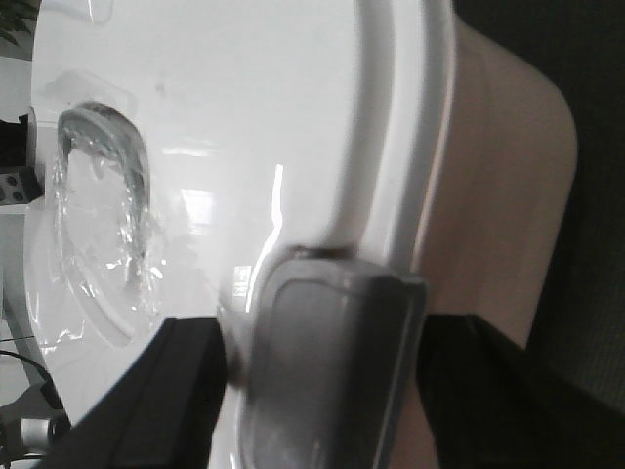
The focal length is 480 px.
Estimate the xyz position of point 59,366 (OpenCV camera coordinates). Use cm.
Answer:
(-13.6, 8.0, 26.3)

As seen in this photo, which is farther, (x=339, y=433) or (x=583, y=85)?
(x=583, y=85)

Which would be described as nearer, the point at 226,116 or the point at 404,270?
the point at 404,270

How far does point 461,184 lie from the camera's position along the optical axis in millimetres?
120

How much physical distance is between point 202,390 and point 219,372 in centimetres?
1.7

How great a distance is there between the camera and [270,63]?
0.359 feet

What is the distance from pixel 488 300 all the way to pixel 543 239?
35mm

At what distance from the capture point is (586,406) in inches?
2.97

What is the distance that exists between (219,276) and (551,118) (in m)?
0.115

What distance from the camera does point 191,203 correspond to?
0.466ft

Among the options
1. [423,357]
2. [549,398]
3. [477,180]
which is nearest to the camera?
[549,398]

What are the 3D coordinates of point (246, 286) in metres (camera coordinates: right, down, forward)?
(-0.016, 0.017, 0.119)

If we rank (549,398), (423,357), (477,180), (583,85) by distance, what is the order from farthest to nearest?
(583,85) → (477,180) → (423,357) → (549,398)

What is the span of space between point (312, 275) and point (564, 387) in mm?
47

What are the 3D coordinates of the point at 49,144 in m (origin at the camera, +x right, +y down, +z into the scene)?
(-0.148, -0.042, 0.276)

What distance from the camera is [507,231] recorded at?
146 millimetres

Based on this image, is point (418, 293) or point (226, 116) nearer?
point (418, 293)

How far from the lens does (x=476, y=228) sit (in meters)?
0.132

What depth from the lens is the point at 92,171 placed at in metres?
0.216

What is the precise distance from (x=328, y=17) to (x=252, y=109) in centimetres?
3.0

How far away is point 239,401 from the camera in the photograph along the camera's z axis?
0.389 feet

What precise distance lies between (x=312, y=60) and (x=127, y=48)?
0.110m

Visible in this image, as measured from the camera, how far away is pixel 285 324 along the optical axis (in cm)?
10.1
